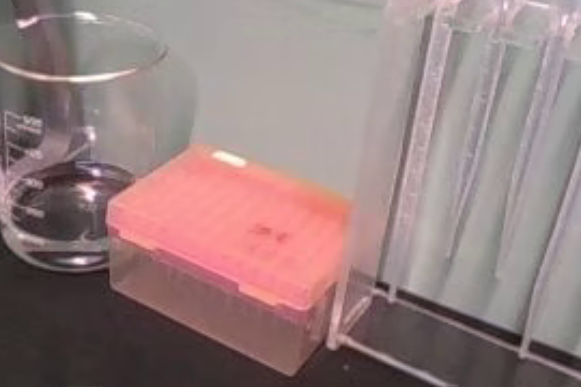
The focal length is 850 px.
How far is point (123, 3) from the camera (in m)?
0.49
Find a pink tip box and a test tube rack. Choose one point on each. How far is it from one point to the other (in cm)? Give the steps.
Pink tip box: pixel (227, 246), depth ≈ 40.0 cm
Test tube rack: pixel (579, 170), depth ≈ 38.2 cm
Difference across the image ≈ 16.4 cm
Depth difference = 40.0 - 38.2 = 1.8 cm
Straight-line distance = sqrt(difference across the image^2 + depth difference^2) = sqrt(16.4^2 + 1.8^2) = 16.5 cm
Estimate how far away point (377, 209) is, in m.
0.43
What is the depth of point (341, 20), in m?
0.42
